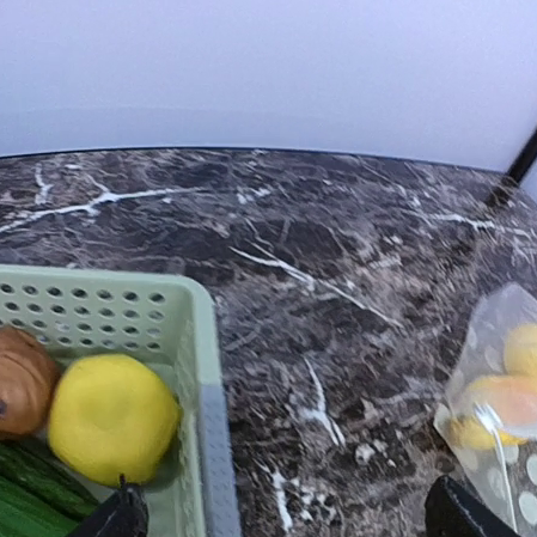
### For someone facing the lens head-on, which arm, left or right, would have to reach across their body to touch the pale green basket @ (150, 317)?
Left

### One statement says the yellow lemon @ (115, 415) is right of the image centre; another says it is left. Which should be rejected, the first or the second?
The first

